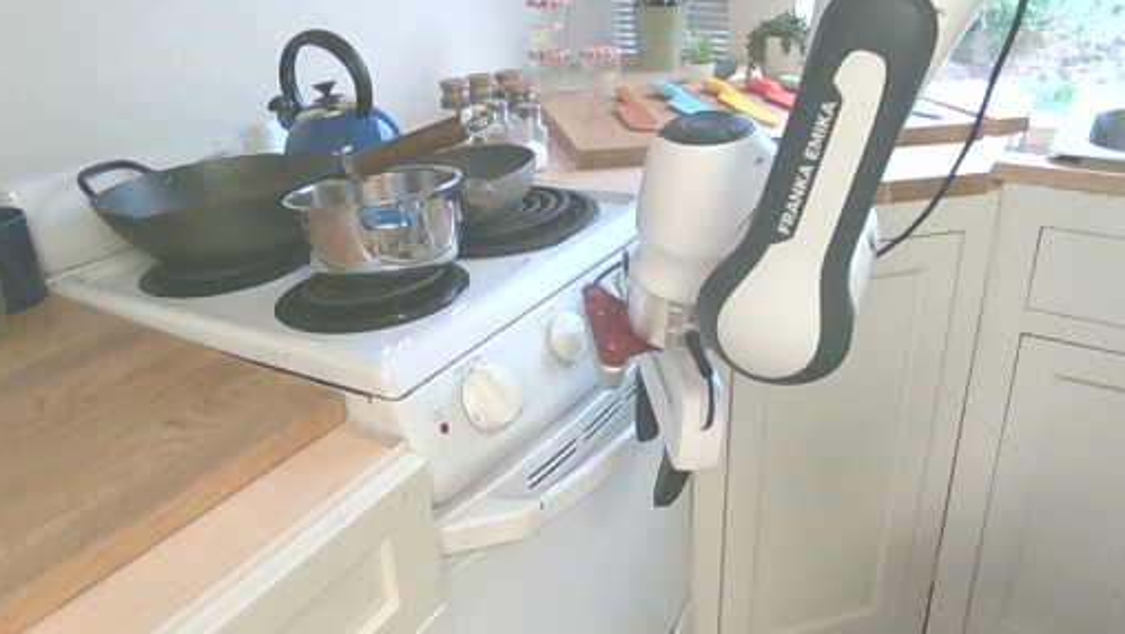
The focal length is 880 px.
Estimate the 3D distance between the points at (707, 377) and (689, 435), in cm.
5.1
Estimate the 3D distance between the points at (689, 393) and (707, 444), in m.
0.047
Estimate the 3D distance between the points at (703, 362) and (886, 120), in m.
0.243
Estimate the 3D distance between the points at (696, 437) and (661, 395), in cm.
6.2
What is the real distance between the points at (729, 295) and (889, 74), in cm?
16.1
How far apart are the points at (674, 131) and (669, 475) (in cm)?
30.3
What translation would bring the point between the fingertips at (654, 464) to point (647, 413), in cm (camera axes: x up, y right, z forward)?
4.6, -0.5, 1.7
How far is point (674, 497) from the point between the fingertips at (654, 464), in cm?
5.0
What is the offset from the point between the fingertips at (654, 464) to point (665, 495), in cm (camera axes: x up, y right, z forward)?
-1.7, 0.5, -4.8
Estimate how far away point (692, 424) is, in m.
0.665
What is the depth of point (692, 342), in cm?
67.9
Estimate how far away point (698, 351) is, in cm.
66.9
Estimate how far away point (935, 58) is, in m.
0.477
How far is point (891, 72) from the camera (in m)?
0.469
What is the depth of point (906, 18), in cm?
46.0
